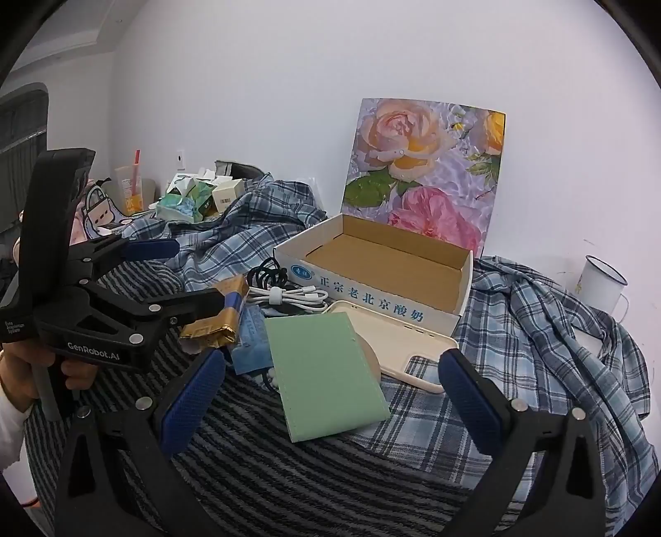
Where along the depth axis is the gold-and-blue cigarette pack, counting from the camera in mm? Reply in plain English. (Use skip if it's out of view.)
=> I'd estimate 182 millimeters.
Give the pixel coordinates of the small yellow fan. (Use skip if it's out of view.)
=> skip
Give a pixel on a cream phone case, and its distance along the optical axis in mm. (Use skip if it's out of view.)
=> 413,351, 229 millimeters
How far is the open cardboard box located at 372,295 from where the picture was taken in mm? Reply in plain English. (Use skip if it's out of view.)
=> The depth is 265 millimeters.
